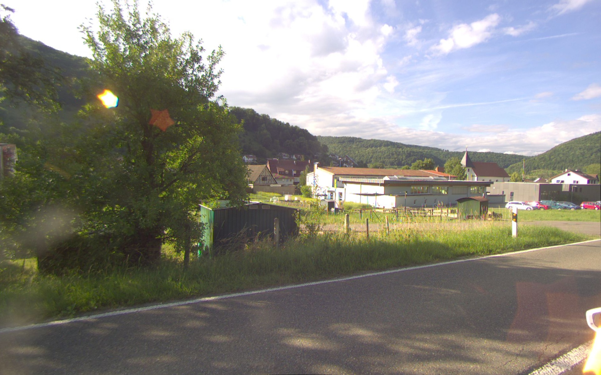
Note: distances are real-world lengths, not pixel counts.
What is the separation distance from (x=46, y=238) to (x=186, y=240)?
2424mm

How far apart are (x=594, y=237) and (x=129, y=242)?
14.0 metres

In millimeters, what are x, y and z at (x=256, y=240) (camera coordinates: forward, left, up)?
(7429, 1123, -1172)

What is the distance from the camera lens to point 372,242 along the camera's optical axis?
6.80 meters

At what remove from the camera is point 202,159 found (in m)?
5.92

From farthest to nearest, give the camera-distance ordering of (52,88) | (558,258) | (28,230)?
1. (52,88)
2. (558,258)
3. (28,230)

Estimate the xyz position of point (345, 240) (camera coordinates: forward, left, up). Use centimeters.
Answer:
(710, -97, -112)

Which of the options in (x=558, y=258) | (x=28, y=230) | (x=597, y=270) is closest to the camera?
(x=28, y=230)

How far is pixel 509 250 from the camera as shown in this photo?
25.7 ft

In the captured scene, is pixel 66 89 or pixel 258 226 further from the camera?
pixel 258 226

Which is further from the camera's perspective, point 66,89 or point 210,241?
point 210,241

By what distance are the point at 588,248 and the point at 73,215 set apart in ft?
40.3

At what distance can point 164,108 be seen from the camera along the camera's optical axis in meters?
5.78

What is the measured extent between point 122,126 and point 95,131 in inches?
48.6

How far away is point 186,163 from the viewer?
6626 millimetres

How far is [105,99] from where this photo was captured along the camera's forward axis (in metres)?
5.62

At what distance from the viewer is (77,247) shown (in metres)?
6.02

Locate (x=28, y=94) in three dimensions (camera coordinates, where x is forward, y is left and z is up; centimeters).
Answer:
(798, 709, 237)

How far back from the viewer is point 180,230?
6.44m

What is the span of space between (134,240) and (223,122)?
3035mm

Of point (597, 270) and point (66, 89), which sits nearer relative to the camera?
point (66, 89)

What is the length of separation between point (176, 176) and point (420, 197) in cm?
5860

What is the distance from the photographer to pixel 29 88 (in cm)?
763
